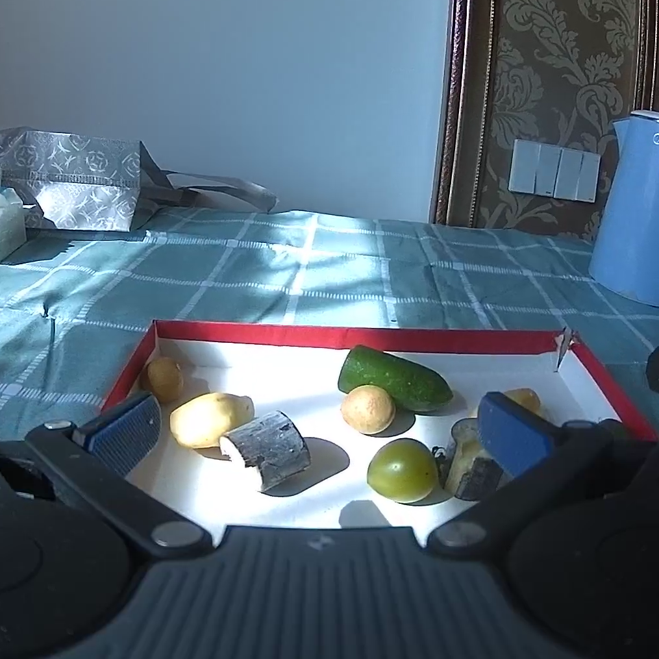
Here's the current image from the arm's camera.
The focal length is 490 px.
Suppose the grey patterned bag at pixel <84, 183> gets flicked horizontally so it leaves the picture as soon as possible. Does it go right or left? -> Left
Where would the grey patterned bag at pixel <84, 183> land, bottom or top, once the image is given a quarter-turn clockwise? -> Top
